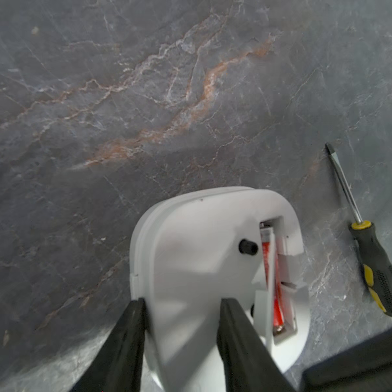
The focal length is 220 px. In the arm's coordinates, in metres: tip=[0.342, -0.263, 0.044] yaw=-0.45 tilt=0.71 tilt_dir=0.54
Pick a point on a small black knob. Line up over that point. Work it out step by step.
Small black knob: pixel (248, 247)
Spot straight below the gripper: (179, 314)
Error right in the image ~ 0.032 m
Error up in the image ~ 0.026 m
Image right, in the arm's axes = (cos(yaw), sin(yaw)) = (cos(-0.45), sin(-0.45)) = (0.900, -0.435)
Image up, in the arm's axes = (-sin(yaw), cos(yaw)) = (0.435, 0.900)
Move = error right * image right + error up * image up = 0.032 * (0.900, -0.435) + 0.026 * (0.435, 0.900) = (0.040, 0.009) m
New position = tip + move = (0.342, -0.263) + (0.040, 0.009) = (0.382, -0.254) m
Distance to move = sqrt(0.040**2 + 0.009**2) = 0.041 m
Already lined up (within 0.02 m)? 0.041 >= 0.02, so no
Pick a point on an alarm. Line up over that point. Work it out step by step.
Alarm: pixel (196, 251)
Spot straight below the gripper: (179, 314)
Error right in the image ~ 0.006 m
Error up in the image ~ 0.025 m
Image right, in the arm's axes = (cos(yaw), sin(yaw)) = (cos(-0.45), sin(-0.45)) = (0.900, -0.435)
Image up, in the arm's axes = (-sin(yaw), cos(yaw)) = (0.435, 0.900)
Move = error right * image right + error up * image up = 0.006 * (0.900, -0.435) + 0.025 * (0.435, 0.900) = (0.016, 0.020) m
New position = tip + move = (0.342, -0.263) + (0.016, 0.020) = (0.358, -0.243) m
Distance to move = sqrt(0.016**2 + 0.020**2) = 0.026 m
Already lined up (within 0.02 m)? 0.026 >= 0.02, so no
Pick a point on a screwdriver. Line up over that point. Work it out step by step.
Screwdriver: pixel (379, 275)
Spot straight below the gripper: (179, 314)
Error right in the image ~ 0.199 m
Error up in the image ~ -0.009 m (measured parallel to the ground, though from here the point appears above the landing spot)
Image right, in the arm's axes = (cos(yaw), sin(yaw)) = (cos(-0.45), sin(-0.45)) = (0.900, -0.435)
Image up, in the arm's axes = (-sin(yaw), cos(yaw)) = (0.435, 0.900)
Move = error right * image right + error up * image up = 0.199 * (0.900, -0.435) + (-0.009) * (0.435, 0.900) = (0.175, -0.095) m
New position = tip + move = (0.342, -0.263) + (0.175, -0.095) = (0.517, -0.358) m
Distance to move = sqrt(0.175**2 + (-0.095)**2) = 0.199 m
Already lined up (within 0.02 m)? 0.199 >= 0.02, so no
